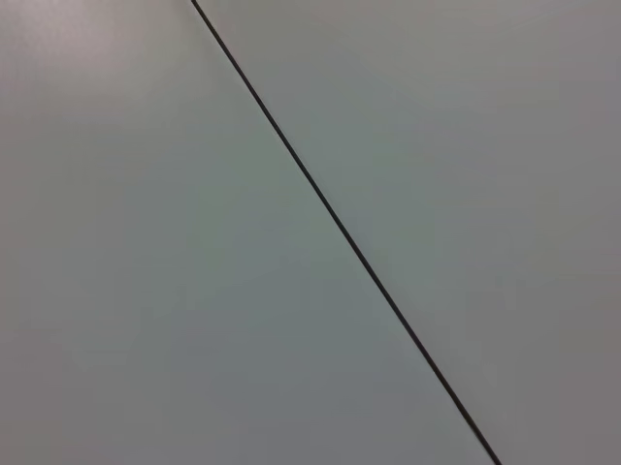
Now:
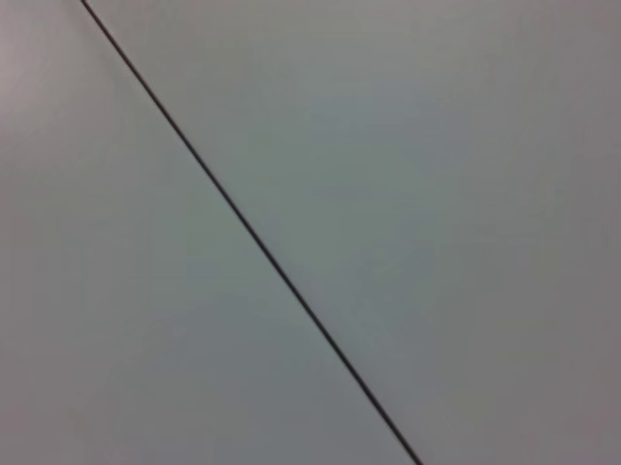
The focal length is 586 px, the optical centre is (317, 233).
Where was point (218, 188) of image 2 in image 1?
[314, 187]
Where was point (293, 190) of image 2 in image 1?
[390, 192]
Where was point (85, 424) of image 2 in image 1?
[182, 414]
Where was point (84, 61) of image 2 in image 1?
[189, 53]
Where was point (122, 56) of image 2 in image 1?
[225, 49]
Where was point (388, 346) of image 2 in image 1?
[484, 363]
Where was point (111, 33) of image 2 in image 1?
[215, 24]
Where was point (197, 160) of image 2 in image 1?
[294, 157]
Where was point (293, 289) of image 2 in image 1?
[386, 295]
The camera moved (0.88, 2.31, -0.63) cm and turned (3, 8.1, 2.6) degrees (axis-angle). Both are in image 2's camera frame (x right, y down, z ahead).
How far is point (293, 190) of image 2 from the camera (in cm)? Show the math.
Match in image 1: (390, 192)
Lens distortion: small
With the camera's turn undone = (390, 192) rotated by (-3, -8.1, -2.6) degrees = (305, 222)
Parallax in y = 222 − 190 = 32 px
Pixels from centre = 222 − 233 = -11 px
Depth = (focal length × move down − pixels from centre × move ahead) ÷ parallax = (586 × 2.31 − (-11) × (-0.63)) ÷ 32 = (1353.66 − 6.93) ÷ 32 = 1346.73 ÷ 32 = 42.1 cm
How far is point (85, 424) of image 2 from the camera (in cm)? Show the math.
Match in image 1: (182, 414)
Lens distortion: small
With the camera's turn undone = (182, 414) rotated by (-3, -8.1, -2.6) degrees = (98, 465)
Parallax in y = 465 − 424 = 41 px
Pixels from centre = 465 − 233 = 232 px
Depth = (focal length × move down − pixels from centre × move ahead) ÷ parallax = (586 × 2.31 − 232 × (-0.63)) ÷ 41 = (1353.66 − (-146.16)) ÷ 41 = 1499.82 ÷ 41 = 36.6 cm
